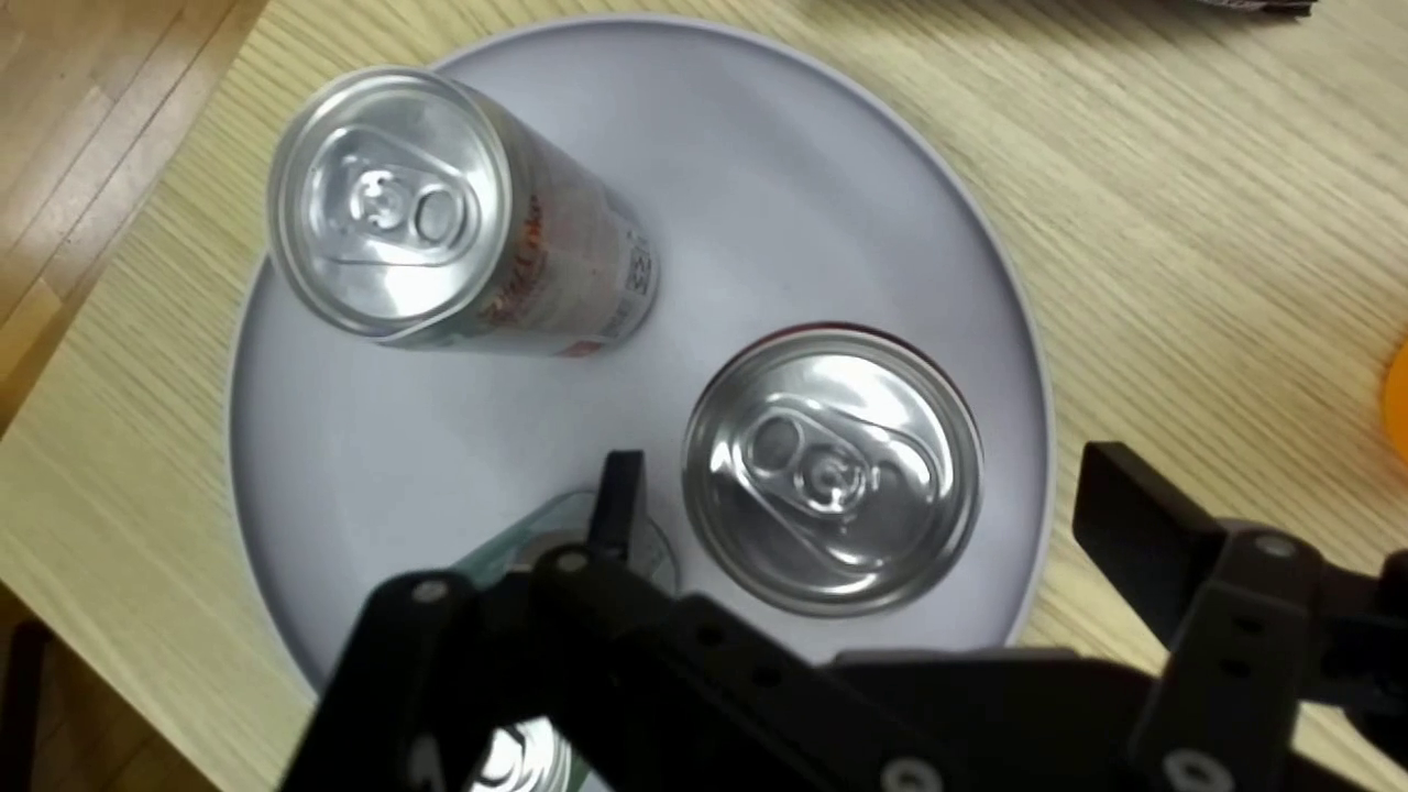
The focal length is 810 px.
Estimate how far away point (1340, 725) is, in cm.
22.5
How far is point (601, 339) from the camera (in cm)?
23.6
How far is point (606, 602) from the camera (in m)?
0.11
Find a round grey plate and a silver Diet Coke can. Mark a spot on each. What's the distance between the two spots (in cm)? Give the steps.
Round grey plate: at (403, 449), depth ~ 27.5 cm
Silver Diet Coke can: at (457, 243), depth ~ 15.2 cm
Offset in the image plane ~ 7.4 cm
Depth offset = 27.5 - 15.2 = 12.3 cm
Distance = sqrt(offset in the image plane**2 + depth offset**2) = sqrt(7.4**2 + 12.3**2) = 14.4 cm
